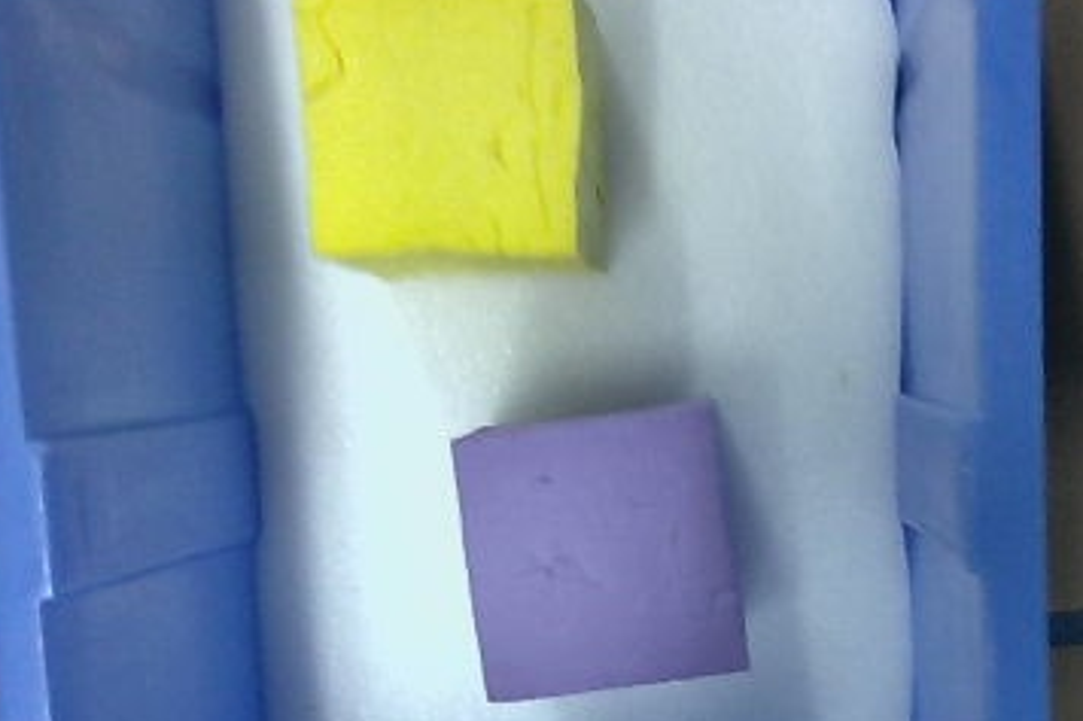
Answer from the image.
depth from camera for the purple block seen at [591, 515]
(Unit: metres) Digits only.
0.311
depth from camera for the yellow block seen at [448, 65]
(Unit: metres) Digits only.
0.298
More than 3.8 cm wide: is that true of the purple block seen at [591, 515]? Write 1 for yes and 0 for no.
1
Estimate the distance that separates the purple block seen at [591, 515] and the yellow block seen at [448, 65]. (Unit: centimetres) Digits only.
10.0
